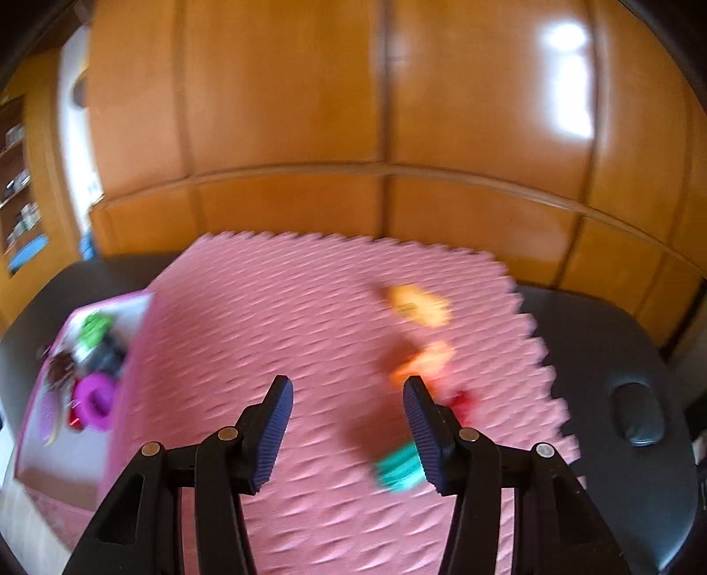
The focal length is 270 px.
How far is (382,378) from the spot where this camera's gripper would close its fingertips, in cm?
12.5

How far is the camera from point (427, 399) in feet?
0.31

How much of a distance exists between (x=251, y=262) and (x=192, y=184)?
0.787 ft

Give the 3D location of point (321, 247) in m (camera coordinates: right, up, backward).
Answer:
(-0.045, 0.102, -0.443)

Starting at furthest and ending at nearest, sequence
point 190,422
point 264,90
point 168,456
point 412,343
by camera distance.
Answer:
point 264,90 → point 412,343 → point 190,422 → point 168,456

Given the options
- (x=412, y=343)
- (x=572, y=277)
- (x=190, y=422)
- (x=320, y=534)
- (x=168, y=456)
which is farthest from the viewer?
(x=572, y=277)

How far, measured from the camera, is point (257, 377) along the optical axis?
9.64 inches

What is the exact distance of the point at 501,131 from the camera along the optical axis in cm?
30.9

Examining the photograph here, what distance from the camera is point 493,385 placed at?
0.771 feet

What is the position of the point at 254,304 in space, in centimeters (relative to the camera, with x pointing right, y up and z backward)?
(-11.7, 0.5, -32.8)

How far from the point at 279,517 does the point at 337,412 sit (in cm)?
10.3

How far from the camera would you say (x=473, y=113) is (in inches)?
11.92

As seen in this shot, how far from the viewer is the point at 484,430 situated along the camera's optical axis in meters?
0.20

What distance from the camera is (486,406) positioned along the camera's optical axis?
21.8 cm

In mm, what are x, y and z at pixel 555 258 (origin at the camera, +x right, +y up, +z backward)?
(411, 100, -418)

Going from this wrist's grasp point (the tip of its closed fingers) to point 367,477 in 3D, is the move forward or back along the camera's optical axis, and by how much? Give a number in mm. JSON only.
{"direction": "forward", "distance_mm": 46}

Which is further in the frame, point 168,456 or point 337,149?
point 337,149

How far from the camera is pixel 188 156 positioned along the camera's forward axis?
1.320 ft

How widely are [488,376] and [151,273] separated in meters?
0.60

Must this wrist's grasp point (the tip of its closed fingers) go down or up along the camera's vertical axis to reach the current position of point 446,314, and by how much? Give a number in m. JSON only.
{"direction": "up", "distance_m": 0.030}

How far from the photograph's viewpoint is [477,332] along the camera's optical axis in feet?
0.96

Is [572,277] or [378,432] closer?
[378,432]

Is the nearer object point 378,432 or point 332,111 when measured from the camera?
point 378,432

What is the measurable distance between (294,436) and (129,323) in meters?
0.28

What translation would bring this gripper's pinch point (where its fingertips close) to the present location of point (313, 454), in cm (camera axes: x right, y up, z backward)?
(-2.8, -7.7, -6.0)

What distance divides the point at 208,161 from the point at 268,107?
0.16 m

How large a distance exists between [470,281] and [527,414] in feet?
0.72
